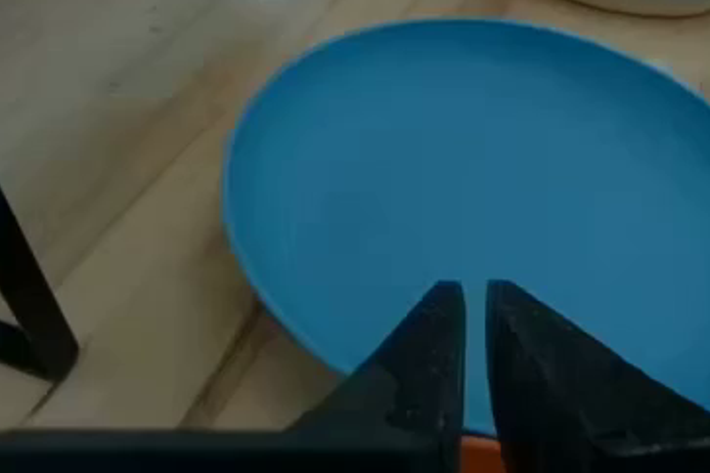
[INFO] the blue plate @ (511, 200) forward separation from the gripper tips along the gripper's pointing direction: 143 mm.
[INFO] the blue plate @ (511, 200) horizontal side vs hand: Right.
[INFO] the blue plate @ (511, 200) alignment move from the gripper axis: Right 23 mm; down 29 mm.
